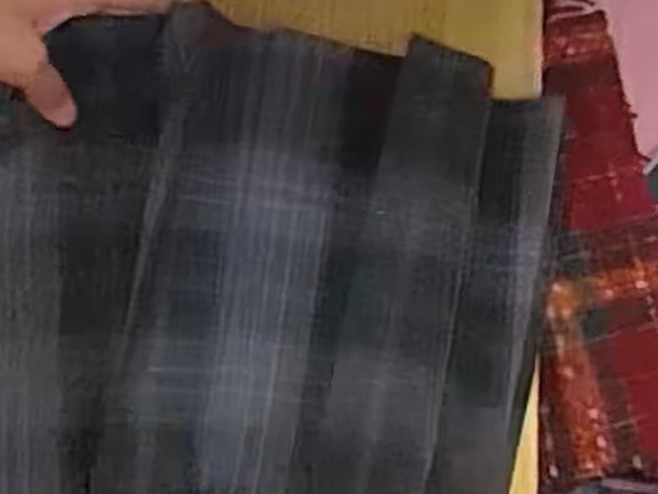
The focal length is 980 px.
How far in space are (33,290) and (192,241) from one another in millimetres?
76

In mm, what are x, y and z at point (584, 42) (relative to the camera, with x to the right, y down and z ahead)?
(188, -150, 725)

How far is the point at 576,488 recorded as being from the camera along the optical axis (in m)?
0.71

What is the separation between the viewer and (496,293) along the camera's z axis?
45.3cm

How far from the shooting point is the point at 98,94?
0.45m

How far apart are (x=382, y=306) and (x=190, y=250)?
93 millimetres

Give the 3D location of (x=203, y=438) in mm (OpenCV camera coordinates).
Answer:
(-56, 85, 436)

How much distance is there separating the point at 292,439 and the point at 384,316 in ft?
0.23

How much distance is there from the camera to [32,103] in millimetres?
443

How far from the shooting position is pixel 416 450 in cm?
43.4

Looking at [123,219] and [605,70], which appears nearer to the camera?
[123,219]

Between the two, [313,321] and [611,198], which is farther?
[611,198]

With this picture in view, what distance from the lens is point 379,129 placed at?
46.6cm

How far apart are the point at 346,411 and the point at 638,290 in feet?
1.22

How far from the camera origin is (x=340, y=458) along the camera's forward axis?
1.424ft

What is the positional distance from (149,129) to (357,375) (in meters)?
0.15

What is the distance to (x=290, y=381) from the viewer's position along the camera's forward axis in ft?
1.46

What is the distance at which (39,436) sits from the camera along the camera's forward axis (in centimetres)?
43.4

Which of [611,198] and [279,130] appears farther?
[611,198]

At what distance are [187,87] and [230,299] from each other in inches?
3.95

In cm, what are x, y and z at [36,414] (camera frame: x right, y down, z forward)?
(-13.2, 7.5, 43.7)
